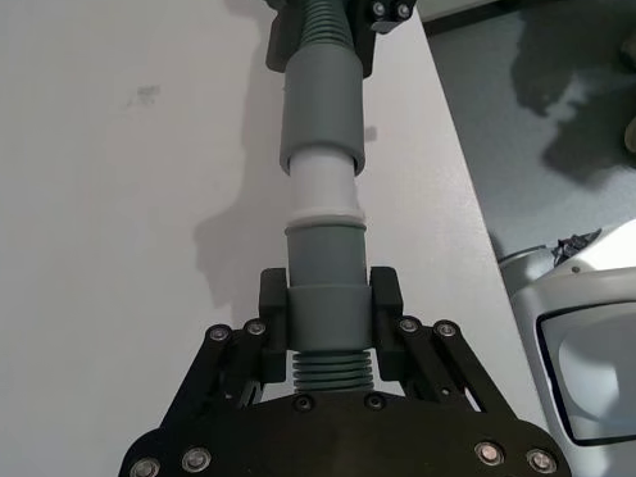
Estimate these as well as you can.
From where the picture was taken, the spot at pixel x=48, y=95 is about 38.2 cm away.
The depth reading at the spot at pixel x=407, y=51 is 36.9 cm.
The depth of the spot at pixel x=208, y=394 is 13.9 cm.
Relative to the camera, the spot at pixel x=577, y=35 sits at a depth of 136.4 cm.
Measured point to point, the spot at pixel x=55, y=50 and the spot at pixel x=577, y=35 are 139.3 cm apart.
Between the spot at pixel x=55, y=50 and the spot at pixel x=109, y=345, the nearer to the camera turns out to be the spot at pixel x=109, y=345.
